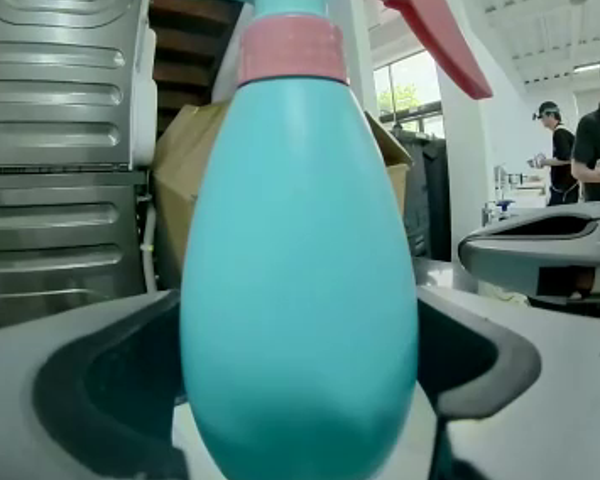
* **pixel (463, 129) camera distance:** 1277 millimeters
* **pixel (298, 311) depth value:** 75 millimeters
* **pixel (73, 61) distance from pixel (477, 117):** 1794 millimeters
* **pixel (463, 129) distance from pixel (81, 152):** 1758 millimeters
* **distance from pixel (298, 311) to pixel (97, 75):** 668 millimeters
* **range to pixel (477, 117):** 1192 millimeters
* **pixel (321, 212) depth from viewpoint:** 75 millimeters
